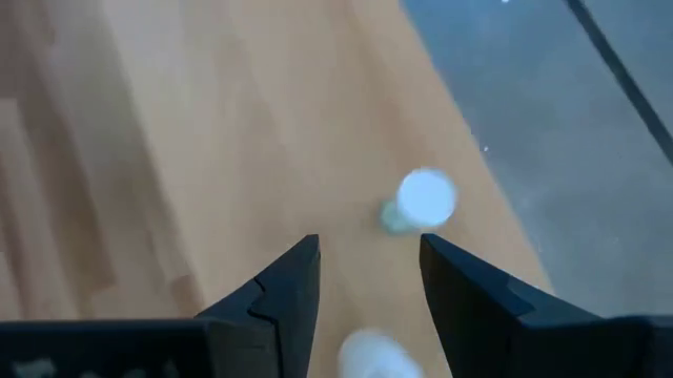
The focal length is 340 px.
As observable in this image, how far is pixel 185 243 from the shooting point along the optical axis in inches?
7.88

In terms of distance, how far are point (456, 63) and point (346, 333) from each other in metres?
1.376

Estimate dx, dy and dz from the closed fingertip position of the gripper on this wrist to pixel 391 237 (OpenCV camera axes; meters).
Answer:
(0.019, 0.011, 0.100)

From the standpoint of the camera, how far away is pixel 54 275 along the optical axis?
32.3 centimetres

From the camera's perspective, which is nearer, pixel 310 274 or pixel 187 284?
pixel 310 274

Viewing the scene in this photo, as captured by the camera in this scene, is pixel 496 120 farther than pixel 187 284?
Yes

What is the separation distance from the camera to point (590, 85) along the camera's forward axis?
1391 millimetres

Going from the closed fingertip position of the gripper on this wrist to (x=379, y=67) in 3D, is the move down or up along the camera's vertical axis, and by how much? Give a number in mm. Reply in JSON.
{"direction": "up", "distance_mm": 102}

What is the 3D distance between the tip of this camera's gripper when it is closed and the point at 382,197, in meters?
0.106

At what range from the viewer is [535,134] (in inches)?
52.07

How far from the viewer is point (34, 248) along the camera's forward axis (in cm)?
32.7

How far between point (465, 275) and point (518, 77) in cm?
153.7

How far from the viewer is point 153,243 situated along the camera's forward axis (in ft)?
1.105

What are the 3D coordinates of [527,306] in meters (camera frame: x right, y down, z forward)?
(0.033, 0.021, 0.061)

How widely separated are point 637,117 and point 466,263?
5.844 ft

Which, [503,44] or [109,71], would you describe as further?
[503,44]

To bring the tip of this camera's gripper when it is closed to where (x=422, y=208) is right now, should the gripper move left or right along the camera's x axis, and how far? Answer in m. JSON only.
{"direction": "right", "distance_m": 0.023}

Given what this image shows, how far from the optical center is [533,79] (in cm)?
137.3

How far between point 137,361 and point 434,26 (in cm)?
156.2

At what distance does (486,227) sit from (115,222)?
1.125 ft

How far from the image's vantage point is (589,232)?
1.261m

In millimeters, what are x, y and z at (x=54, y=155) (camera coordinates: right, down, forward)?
(-300, -34, 347)

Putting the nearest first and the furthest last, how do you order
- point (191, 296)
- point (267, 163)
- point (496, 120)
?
point (267, 163) → point (191, 296) → point (496, 120)

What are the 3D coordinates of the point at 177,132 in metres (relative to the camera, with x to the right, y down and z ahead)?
(-0.105, -0.036, 0.213)

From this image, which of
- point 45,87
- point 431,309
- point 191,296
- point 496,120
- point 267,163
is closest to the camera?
point 431,309

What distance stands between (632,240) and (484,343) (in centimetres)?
161.4

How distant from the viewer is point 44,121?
0.354m
